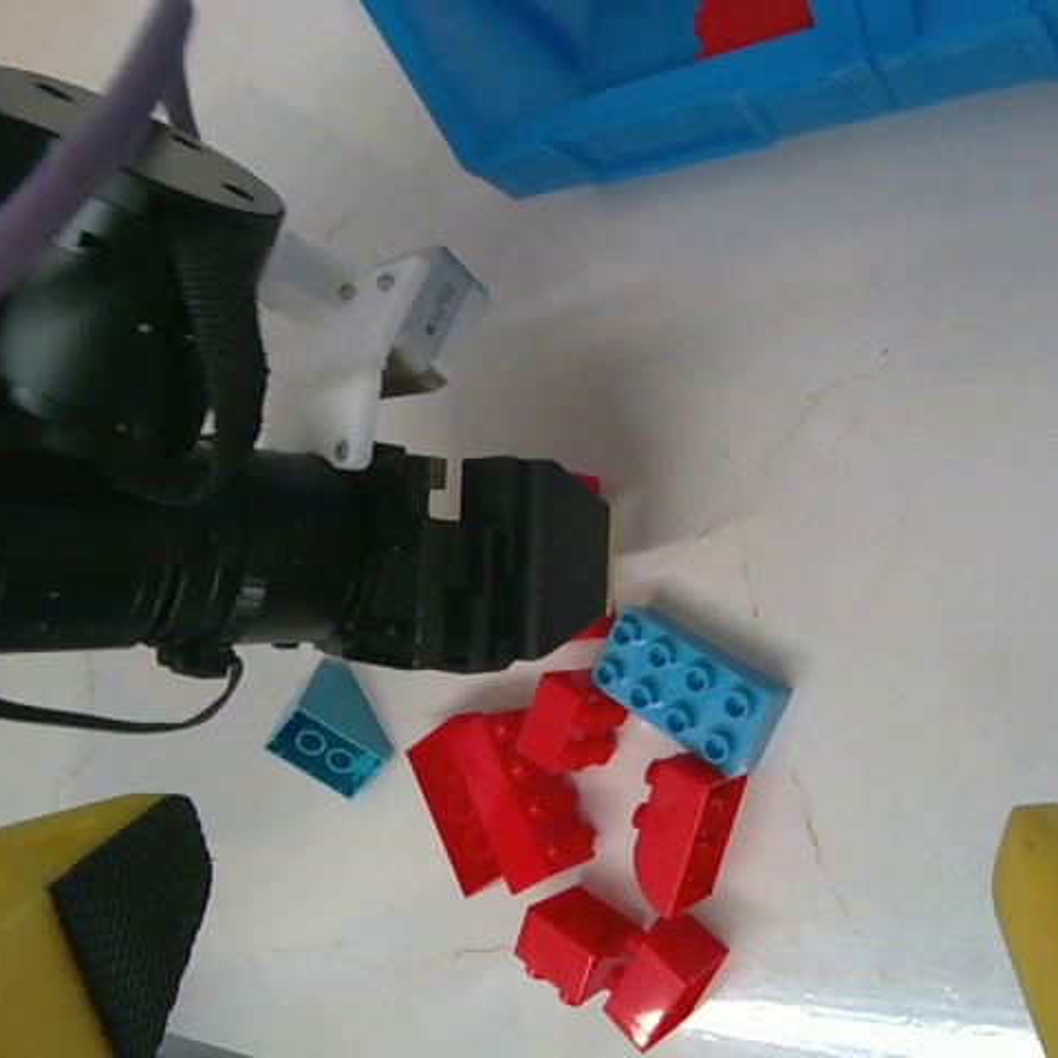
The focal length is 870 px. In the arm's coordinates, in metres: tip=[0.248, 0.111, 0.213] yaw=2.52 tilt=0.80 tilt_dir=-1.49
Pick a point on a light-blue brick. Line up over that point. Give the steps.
Light-blue brick: pixel (693, 686)
Spot straight below the gripper: (966, 707)
Gap right in the picture ≈ -0.082 m
Gap up in the picture ≈ 0.004 m
Picture right, in the arm's axes = (cos(yaw), sin(yaw)) = (cos(2.52), sin(2.52)) = (-0.813, 0.582)
Picture up, in the arm's axes = (-sin(yaw), cos(yaw)) = (-0.582, -0.813)
Move = gap right * picture right + gap up * picture up = -0.082 * (-0.813, 0.582) + 0.004 * (-0.582, -0.813) = (0.064, -0.051) m
Goal = tip + move = (0.248, 0.111) + (0.064, -0.051) = (0.312, 0.060) m
Distance to move = sqrt(0.064^2 + (-0.051)^2) = 0.082 m
Already lined up (within 0.02 m)? 0.082 >= 0.02, so no
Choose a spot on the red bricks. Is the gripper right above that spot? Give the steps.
Red bricks: pixel (523, 794)
Spot straight below the gripper: (966, 707)
Gap right in the picture ≈ -0.149 m
Gap up in the picture ≈ -0.037 m
Picture right, in the arm's axes = (cos(yaw), sin(yaw)) = (cos(2.52), sin(2.52)) = (-0.813, 0.582)
Picture up, in the arm's axes = (-sin(yaw), cos(yaw)) = (-0.582, -0.813)
Move = gap right * picture right + gap up * picture up = -0.149 * (-0.813, 0.582) + (-0.037) * (-0.582, -0.813) = (0.143, -0.057) m
Goal = tip + move = (0.248, 0.111) + (0.143, -0.057) = (0.391, 0.054) m
Distance to move = sqrt(0.143^2 + (-0.057)^2) = 0.154 m
Lined up (within 0.02 m)? 0.154 >= 0.02, so no
